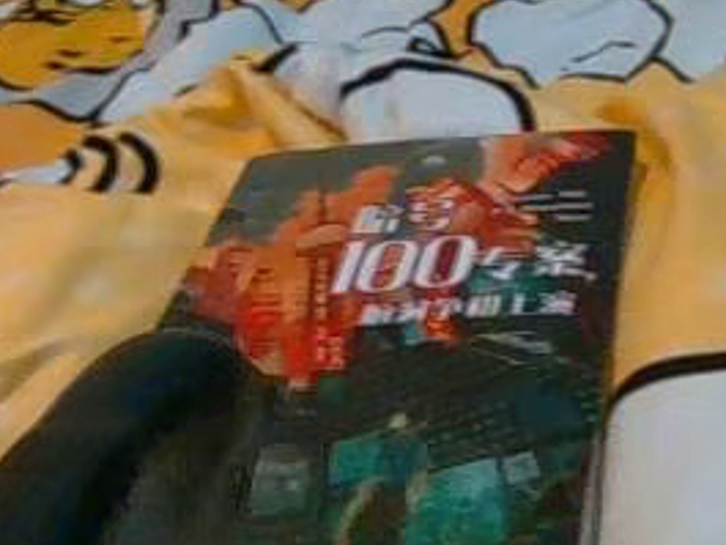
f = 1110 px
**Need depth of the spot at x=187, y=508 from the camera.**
8.8 centimeters.

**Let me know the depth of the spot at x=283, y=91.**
43.9 centimeters.

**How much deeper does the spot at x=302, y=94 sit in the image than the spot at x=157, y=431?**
35.2 centimeters.

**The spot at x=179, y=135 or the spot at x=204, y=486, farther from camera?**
The spot at x=179, y=135.

